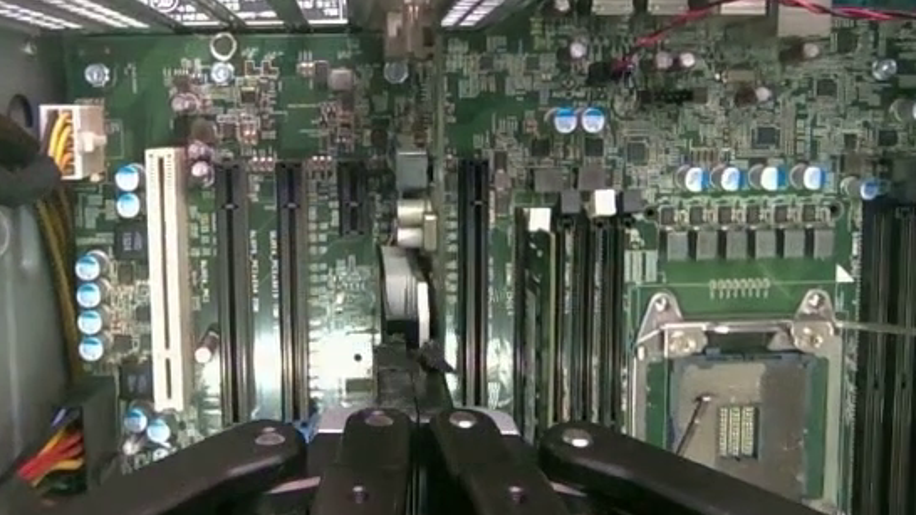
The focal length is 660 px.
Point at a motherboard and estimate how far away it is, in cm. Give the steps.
Location: (653, 222)
Opposite edges: (76, 202), (885, 256)
Size in pixels = √((885 − 76)² + (256 − 202)²) = 811 px
Actual size ≈ 28.1 cm
Distance from the camera = focal length × actual size / size in pixels = 660 × 28.1 / 811 = 22.9 cm
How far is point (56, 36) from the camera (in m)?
0.216
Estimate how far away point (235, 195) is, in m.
0.223
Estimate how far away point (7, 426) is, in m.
0.194
